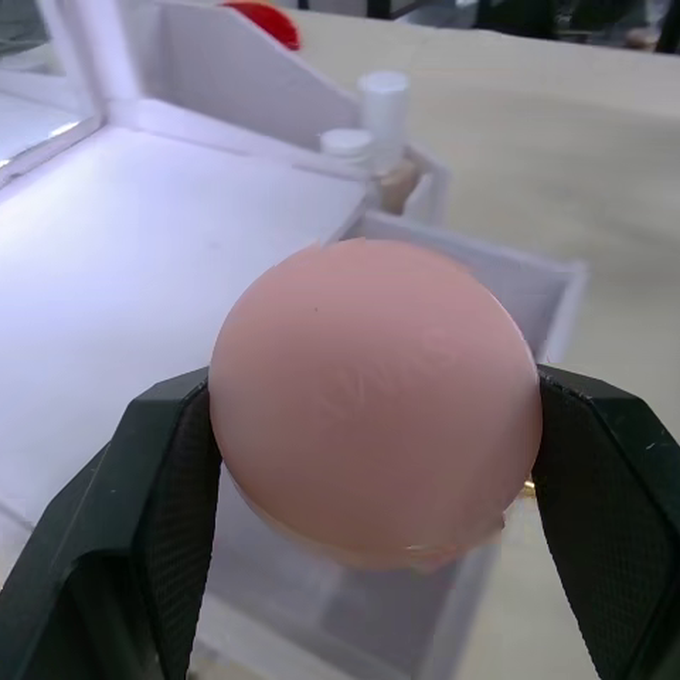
**Question:** For my lab report, what is the width of the round pink sponge seen at (374, 397) in m?
**Answer:** 0.054 metres

**Question:** Give the depth of the round pink sponge seen at (374, 397) relative to the camera. Use m.
**Answer:** 0.086 metres

